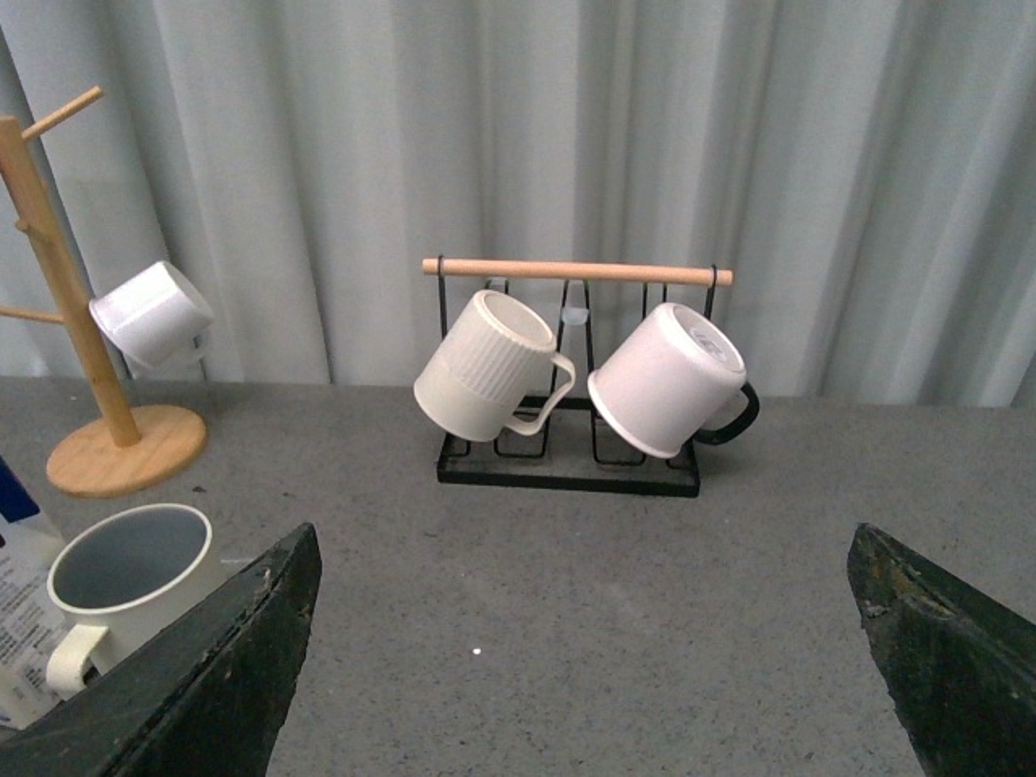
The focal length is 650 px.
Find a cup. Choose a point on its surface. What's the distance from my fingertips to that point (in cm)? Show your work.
Where the fingertips would meet: at (569, 541), depth ≈ 10.0 cm
Cup: at (497, 348), depth ≈ 47.6 cm
Forward = object depth − fingertip depth = 47.6 − 10.0 = 37.6 cm
Right of the fingertips ≈ -2.4 cm
Down from the fingertips ≈ -5.7 cm
Straight-line distance = √(forward² + right² + down²) = √(37.6² + (-2.4)² + (-5.7)²) = 38.1 cm
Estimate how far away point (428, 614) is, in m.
0.436
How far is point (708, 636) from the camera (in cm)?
42.0
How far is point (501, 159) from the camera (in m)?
0.606
